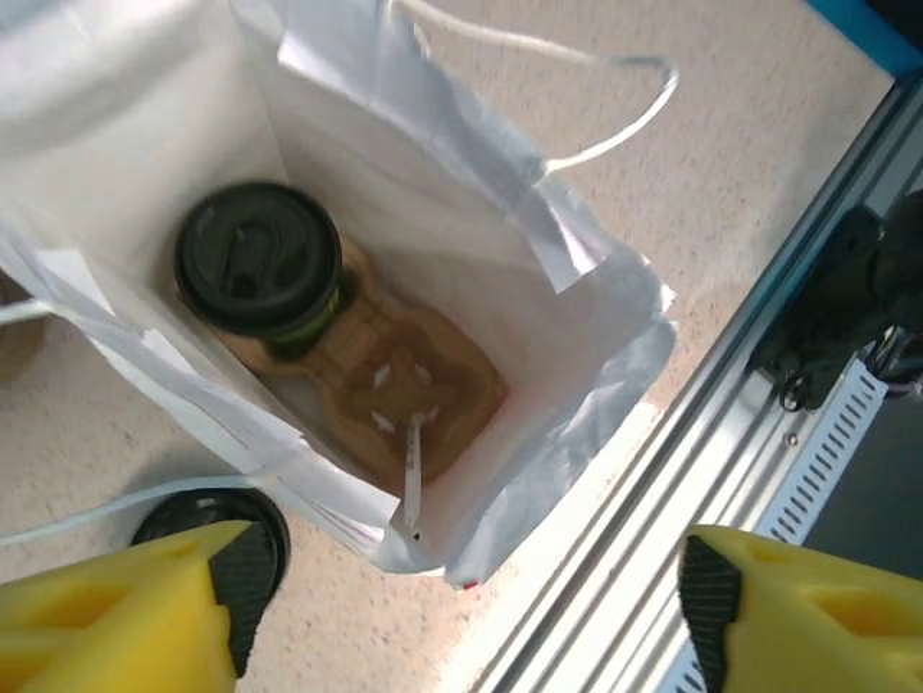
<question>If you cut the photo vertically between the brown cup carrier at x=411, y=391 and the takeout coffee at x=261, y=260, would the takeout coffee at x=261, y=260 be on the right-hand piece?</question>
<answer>no</answer>
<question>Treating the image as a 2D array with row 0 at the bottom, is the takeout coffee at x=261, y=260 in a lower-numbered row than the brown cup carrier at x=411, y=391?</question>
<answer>no</answer>
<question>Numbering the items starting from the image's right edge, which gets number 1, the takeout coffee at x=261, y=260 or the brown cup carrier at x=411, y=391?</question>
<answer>the brown cup carrier</answer>
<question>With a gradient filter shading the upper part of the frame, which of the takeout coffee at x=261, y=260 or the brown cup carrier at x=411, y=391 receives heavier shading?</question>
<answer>the takeout coffee</answer>
